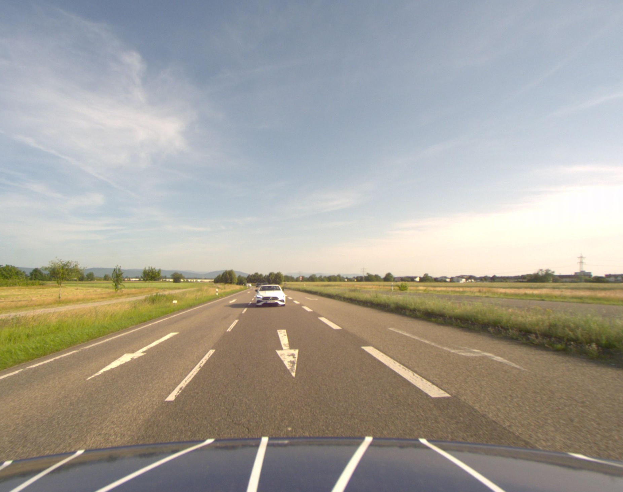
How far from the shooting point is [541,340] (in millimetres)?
7312

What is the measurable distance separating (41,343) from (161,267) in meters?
53.1

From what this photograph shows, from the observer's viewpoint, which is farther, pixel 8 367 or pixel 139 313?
pixel 139 313

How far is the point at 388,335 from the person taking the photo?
30.1ft

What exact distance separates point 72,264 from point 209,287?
2990cm

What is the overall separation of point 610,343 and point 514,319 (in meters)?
2.97

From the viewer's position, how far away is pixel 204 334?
9637 millimetres

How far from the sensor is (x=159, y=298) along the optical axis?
24395mm

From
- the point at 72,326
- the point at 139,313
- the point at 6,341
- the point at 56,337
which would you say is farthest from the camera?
the point at 139,313

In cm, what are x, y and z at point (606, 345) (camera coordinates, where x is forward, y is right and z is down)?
(647, 542, 192)

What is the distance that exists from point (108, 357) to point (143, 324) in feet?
19.3

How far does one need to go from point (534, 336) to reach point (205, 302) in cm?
2290

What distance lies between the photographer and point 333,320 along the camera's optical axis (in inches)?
496

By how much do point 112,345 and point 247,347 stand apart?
13.6 feet

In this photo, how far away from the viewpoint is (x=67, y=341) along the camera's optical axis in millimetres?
7611

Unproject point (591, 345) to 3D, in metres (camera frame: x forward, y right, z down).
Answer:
(6.70, 5.36, 1.99)

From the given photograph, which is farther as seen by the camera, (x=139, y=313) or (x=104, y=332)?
(x=139, y=313)

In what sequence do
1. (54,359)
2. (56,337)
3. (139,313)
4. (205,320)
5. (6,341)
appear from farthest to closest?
(139,313) > (205,320) > (56,337) > (6,341) > (54,359)

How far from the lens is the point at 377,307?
16893 millimetres

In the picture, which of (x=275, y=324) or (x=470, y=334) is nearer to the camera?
(x=470, y=334)

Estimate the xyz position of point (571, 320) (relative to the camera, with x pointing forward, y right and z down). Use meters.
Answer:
(7.62, 5.65, 1.71)

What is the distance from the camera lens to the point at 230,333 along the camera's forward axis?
9738mm

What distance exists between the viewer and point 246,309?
723 inches
